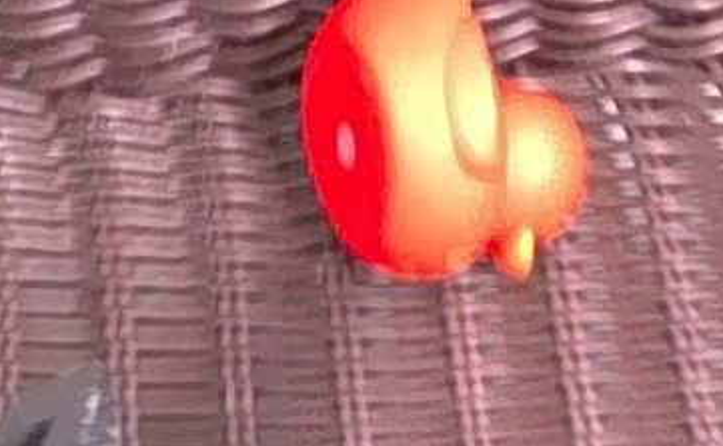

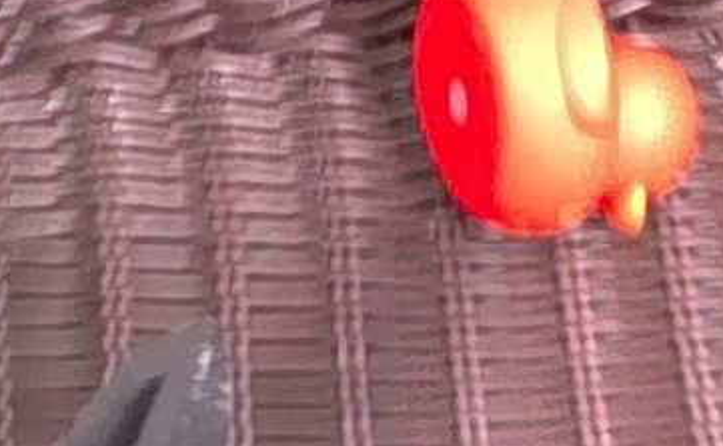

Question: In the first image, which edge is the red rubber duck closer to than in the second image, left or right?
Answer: left

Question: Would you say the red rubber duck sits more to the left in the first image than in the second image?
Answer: yes

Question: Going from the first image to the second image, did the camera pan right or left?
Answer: left

